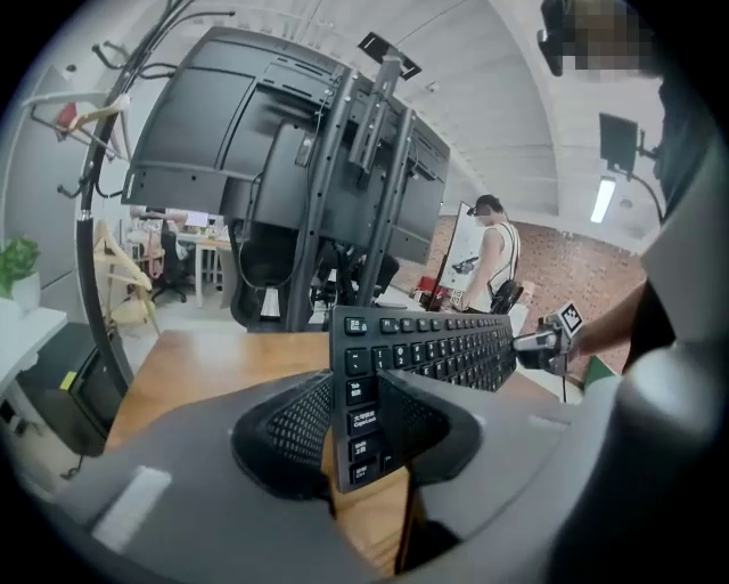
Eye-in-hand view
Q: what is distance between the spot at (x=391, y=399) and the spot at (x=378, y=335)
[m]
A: 0.044 m
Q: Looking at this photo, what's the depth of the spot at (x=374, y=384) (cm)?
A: 11.2 cm
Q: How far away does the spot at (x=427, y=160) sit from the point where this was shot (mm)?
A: 534 mm
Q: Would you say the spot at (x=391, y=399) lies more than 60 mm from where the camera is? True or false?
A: true
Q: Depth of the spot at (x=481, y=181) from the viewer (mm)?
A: 2652 mm
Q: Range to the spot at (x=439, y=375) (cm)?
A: 13.6 cm
